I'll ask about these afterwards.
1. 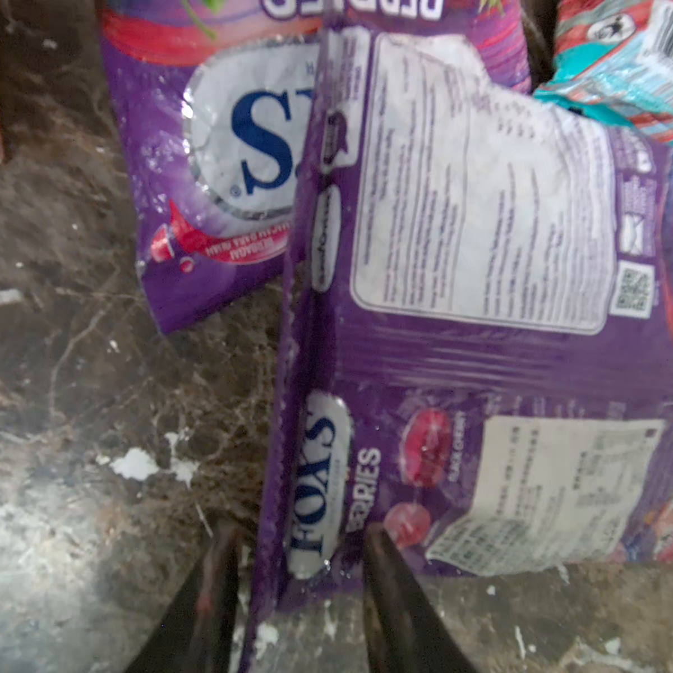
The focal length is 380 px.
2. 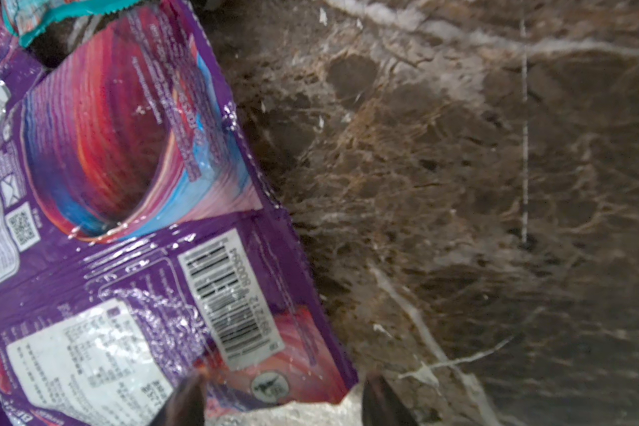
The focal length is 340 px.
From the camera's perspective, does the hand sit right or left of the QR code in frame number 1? Left
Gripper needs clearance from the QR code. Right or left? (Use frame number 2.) Right
